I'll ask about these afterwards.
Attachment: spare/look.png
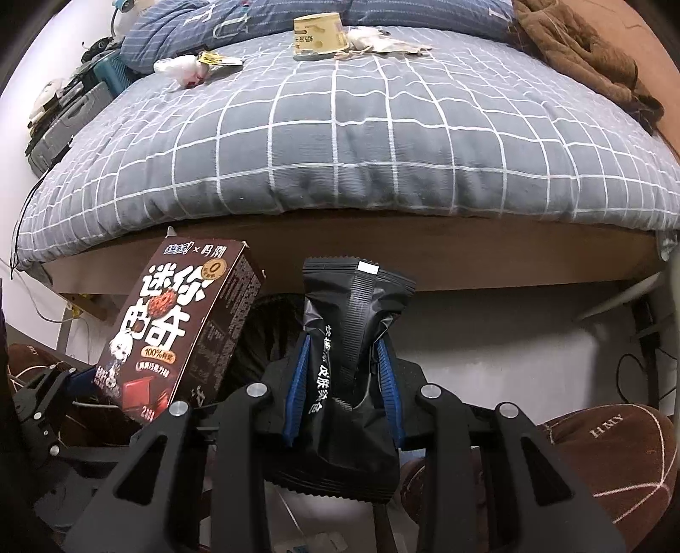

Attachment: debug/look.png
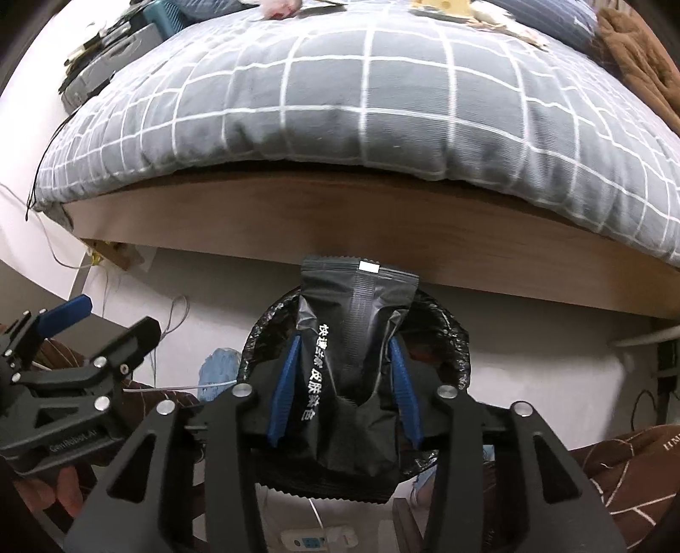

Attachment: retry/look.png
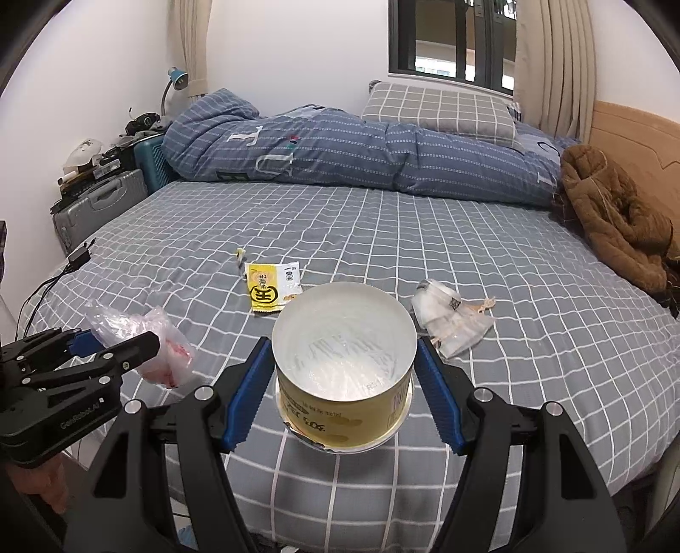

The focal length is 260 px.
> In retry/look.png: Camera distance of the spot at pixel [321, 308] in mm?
about 120 millimetres
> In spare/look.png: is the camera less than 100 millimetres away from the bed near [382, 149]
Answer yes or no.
no
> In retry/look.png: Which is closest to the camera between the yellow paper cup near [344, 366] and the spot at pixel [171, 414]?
the spot at pixel [171, 414]
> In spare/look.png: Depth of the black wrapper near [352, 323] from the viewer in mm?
about 111 millimetres
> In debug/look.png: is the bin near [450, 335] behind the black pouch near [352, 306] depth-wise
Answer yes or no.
yes
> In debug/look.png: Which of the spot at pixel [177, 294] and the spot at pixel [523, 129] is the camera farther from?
the spot at pixel [177, 294]
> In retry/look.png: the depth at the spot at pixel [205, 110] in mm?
about 840 millimetres
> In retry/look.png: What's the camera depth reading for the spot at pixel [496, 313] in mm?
about 338 millimetres
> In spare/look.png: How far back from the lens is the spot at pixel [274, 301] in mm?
about 388 millimetres
